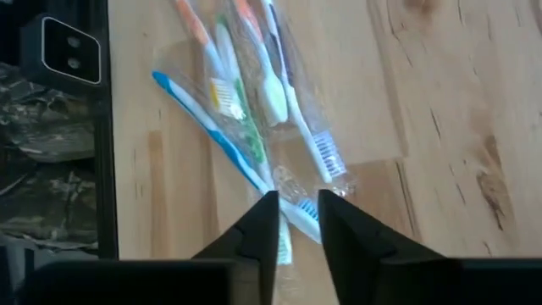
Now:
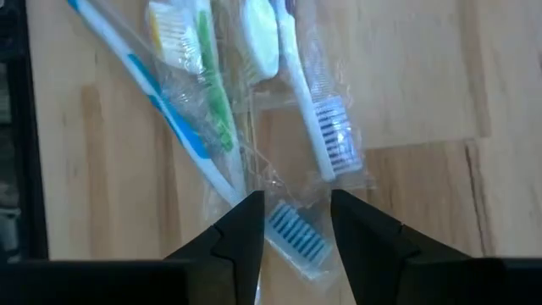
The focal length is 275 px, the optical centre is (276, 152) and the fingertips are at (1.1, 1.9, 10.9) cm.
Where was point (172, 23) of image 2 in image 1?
[224, 90]
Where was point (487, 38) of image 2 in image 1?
[401, 98]
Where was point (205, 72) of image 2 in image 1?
[245, 118]
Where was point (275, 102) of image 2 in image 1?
[288, 136]
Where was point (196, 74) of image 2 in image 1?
[240, 120]
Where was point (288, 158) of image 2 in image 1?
[299, 169]
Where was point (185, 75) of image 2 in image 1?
[232, 120]
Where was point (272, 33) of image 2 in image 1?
[282, 96]
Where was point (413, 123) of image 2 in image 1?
[365, 149]
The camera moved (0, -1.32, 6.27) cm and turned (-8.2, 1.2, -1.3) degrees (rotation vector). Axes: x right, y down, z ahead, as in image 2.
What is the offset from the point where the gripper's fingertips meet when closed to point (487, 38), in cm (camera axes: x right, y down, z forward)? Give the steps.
Match in image 1: (401, 98)
Lens distortion: small
With the camera's turn undone = (401, 98) rotated by (8.2, -1.2, 1.3) degrees = (400, 59)
Shift in x = 400 - 487 = -87 px
Pixels from centre = 400 - 276 = 124 px
Depth = (focal length * move right - pixels from centre * move ahead) / shift = (275 * 0 - 124 * 6.27) / (-87) = (0 - 777.48) / (-87) = -777.48 / (-87) = 8.9 cm
Right of the camera = (x - centre x) * depth / focal length = (487 - 276) * 8.9 / 275 = 6.8 cm
Down from the camera = (y - centre y) * depth / focal length = (38 - 152) * 8.9 / 275 = -3.7 cm
From the fingertips = (right, down, depth) - fingertips = (6.8, -3.7, 8.9) - (1.1, 1.9, 10.9) = (5.7, -5.6, -2.0) cm
Between the fingers? no
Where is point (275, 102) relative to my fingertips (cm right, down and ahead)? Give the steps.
Match in image 1: (288, 136)
Lens distortion: small
With the camera's turn undone = (288, 136) rotated by (8.2, -1.2, 1.3) degrees = (283, 96)
Shift in x = 283 - 275 = 8 px, too small to triangulate
Depth ≈ 11.4 cm
Right of the camera = (x - centre x) * depth / focal length = (275 - 276) * 11.4 / 275 = 0.0 cm
Down from the camera = (y - centre y) * depth / focal length = (102 - 152) * 11.4 / 275 = -2.1 cm
From the fingertips = (right, down, depth) - fingertips = (0.0, -2.1, 11.4) - (1.1, 1.9, 10.9) = (-1.1, -4.0, 0.5) cm
Between the fingers? no
